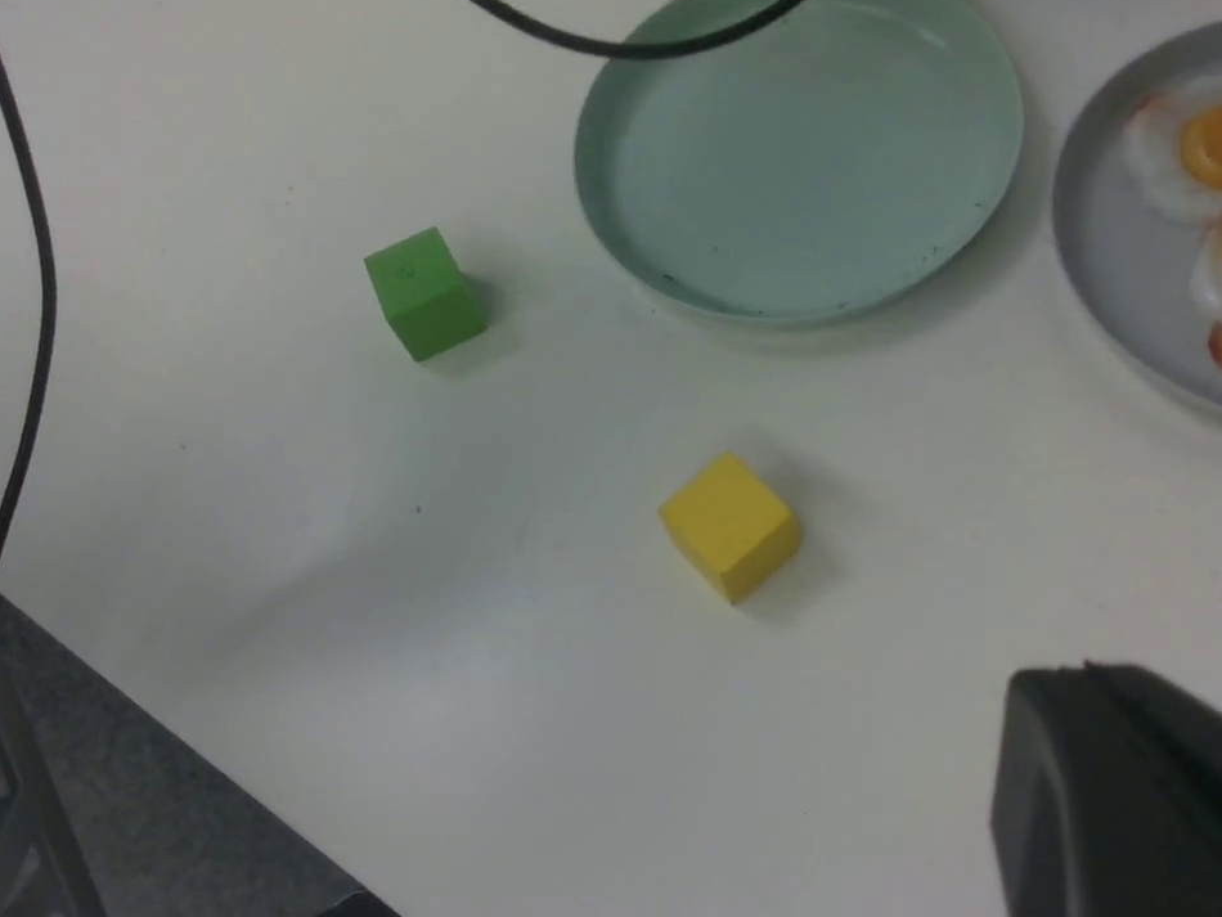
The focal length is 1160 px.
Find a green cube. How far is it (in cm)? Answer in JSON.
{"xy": [422, 293], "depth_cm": 47.5}
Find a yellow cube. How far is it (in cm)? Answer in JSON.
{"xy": [731, 524], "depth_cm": 40.9}
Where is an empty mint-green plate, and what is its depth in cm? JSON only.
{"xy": [800, 158], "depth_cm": 50.5}
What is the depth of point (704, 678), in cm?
42.4
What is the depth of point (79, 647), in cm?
48.2
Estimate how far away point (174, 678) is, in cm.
46.8
